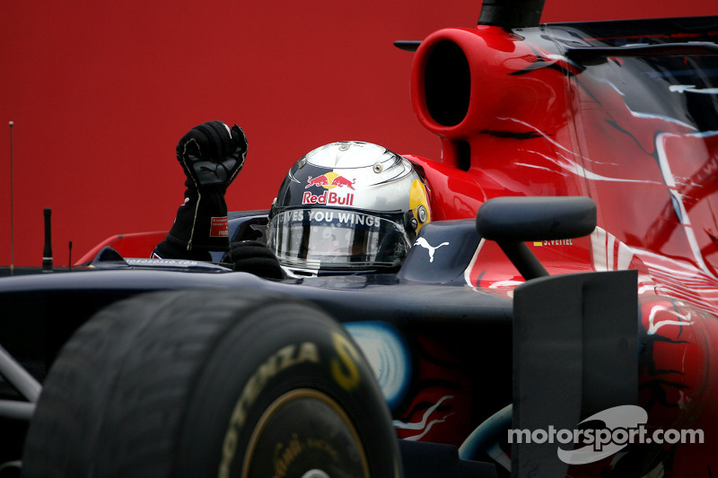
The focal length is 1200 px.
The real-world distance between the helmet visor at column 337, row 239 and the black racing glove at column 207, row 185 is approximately one foot.
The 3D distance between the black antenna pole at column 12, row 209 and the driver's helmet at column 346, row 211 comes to two feet.
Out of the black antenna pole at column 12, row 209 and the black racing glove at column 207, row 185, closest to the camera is the black antenna pole.
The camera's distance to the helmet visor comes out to seven feet.
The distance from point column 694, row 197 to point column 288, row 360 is four feet.
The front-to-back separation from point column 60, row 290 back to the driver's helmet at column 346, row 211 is two feet.
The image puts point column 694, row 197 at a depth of seven feet.
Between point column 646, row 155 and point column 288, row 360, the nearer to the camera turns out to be point column 288, row 360.
